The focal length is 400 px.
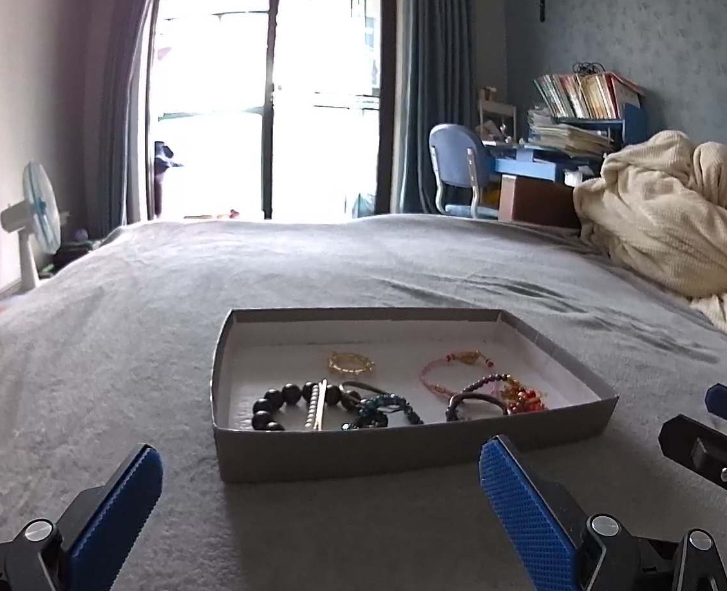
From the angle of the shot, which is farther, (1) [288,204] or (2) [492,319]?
(1) [288,204]

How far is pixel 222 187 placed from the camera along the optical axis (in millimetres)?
2739

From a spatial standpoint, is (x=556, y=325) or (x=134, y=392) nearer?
(x=134, y=392)

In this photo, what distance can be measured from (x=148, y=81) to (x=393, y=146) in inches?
68.60

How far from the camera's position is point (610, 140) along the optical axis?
4.321ft

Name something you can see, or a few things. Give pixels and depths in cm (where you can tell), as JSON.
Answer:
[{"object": "blue chair", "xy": [458, 167], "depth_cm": 153.7}, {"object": "cream blanket", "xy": [697, 218]}, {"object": "gold chain", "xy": [352, 363]}, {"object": "black bead bracelet", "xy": [281, 402]}, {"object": "pink cord bracelet", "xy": [445, 370]}, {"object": "grey bedspread", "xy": [66, 392], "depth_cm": 23.8}]

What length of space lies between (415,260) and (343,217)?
214.8 centimetres

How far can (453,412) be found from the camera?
0.903 ft

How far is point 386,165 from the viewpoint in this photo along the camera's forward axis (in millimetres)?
2631

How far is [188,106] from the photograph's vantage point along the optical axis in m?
2.483

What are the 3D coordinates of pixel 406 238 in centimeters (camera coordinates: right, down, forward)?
(10.7, -14.2, 97.3)

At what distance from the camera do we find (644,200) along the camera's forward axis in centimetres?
92.2

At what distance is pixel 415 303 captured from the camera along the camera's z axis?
1.756 feet

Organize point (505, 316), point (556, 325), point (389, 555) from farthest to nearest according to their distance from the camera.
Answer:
point (556, 325) > point (505, 316) > point (389, 555)

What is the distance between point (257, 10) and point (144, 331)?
2.893 metres

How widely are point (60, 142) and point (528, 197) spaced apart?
237.9 cm

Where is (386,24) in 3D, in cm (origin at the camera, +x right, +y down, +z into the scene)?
(20.6, -188.3, 228.1)

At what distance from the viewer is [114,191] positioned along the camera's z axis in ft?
6.635
